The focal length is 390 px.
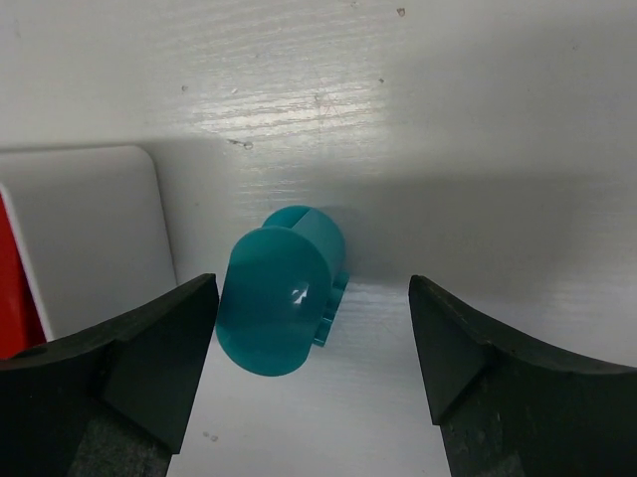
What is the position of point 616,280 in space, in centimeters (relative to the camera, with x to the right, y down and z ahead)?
(10.9, 1.7, 14.5)

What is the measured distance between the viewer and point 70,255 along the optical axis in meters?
0.123

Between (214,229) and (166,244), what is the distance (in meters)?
0.024

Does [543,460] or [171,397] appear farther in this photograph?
[171,397]

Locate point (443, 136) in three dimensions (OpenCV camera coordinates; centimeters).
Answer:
(4.2, -3.6, 14.2)

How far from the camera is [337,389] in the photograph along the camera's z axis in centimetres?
18.6

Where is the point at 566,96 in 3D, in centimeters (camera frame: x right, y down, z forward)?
(8.1, -4.7, 13.0)

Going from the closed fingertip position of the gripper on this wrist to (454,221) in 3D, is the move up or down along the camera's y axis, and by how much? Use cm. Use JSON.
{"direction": "up", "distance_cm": 2.5}

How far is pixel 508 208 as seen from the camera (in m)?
0.145

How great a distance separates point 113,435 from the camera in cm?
8.0

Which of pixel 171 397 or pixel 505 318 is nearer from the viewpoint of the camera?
pixel 171 397

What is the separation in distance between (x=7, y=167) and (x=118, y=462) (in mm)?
85

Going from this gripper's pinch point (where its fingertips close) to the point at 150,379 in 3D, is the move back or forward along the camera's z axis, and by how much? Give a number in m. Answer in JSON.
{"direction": "back", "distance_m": 0.053}

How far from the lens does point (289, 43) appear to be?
143 millimetres

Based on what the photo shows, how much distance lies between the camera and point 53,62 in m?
0.165

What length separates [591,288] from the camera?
0.148m

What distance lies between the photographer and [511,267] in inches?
5.97

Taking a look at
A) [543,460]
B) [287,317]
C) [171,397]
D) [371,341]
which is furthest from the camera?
[371,341]

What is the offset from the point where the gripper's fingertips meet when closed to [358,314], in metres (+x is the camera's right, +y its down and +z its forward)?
(0.020, 0.015, 0.022)

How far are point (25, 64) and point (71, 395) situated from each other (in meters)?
0.168

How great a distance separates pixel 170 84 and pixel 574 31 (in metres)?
0.147

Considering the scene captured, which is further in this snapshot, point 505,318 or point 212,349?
point 212,349

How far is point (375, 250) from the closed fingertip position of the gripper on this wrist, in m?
0.031

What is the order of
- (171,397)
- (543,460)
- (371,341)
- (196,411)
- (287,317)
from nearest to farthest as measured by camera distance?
(543,460), (171,397), (287,317), (371,341), (196,411)

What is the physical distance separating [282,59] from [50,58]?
10.3 centimetres

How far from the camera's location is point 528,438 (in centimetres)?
6.4

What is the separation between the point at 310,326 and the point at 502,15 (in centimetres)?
12.4
